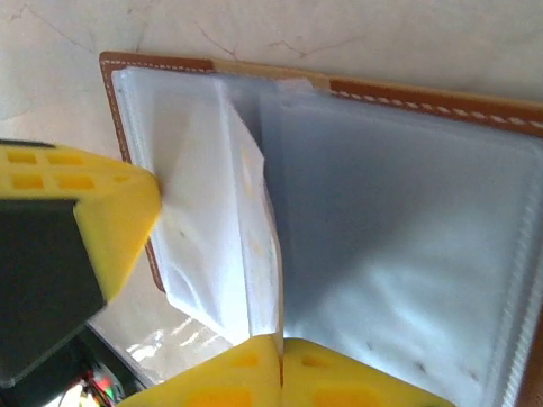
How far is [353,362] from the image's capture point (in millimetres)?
78

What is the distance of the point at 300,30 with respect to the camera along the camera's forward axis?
0.097 metres

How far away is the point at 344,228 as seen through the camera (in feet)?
0.340

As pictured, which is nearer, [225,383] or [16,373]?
[225,383]

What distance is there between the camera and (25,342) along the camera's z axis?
0.398 feet

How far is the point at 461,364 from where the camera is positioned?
0.298ft

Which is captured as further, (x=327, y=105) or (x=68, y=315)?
(x=68, y=315)

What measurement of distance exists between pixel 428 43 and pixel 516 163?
26 millimetres

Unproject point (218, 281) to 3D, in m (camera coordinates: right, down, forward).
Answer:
(-0.018, 0.027, 0.152)

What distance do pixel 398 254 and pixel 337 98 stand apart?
3.6cm

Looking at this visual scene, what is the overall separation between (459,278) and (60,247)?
0.097 metres

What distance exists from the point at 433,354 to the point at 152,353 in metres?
0.218

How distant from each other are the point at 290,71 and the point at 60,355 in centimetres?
35.5

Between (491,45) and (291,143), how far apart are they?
48 millimetres

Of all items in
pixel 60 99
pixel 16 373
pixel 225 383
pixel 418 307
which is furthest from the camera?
pixel 60 99

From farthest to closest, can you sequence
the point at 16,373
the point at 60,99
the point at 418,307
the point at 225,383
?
the point at 60,99 > the point at 16,373 > the point at 418,307 > the point at 225,383

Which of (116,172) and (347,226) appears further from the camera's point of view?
(116,172)

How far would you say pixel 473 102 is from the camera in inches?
2.93

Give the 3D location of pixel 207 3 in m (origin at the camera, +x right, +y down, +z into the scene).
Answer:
(-0.017, -0.052, 0.115)

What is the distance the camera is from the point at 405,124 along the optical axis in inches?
3.29

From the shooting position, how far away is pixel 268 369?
2.99 inches

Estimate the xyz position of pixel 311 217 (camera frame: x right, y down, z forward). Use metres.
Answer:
(0.010, 0.003, 0.111)

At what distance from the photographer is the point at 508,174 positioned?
72mm
